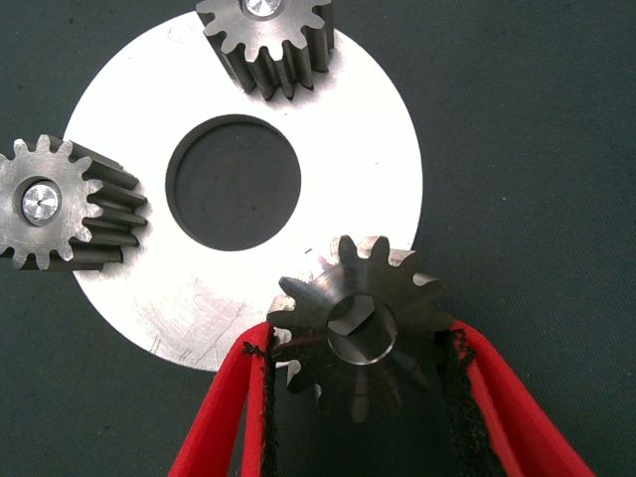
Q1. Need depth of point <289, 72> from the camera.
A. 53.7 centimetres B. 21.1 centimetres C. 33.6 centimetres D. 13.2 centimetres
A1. D

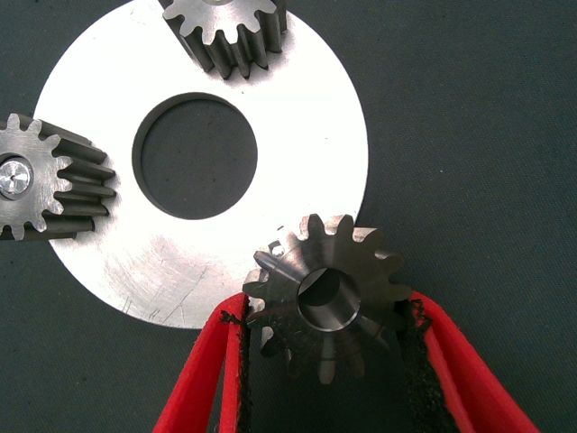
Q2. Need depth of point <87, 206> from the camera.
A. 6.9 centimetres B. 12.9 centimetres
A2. B

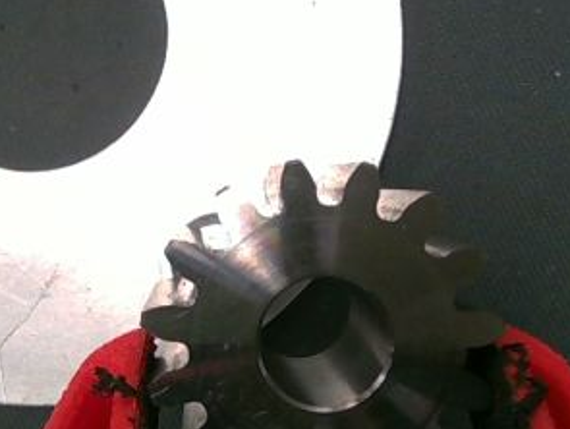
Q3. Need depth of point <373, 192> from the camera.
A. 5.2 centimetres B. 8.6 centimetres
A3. B

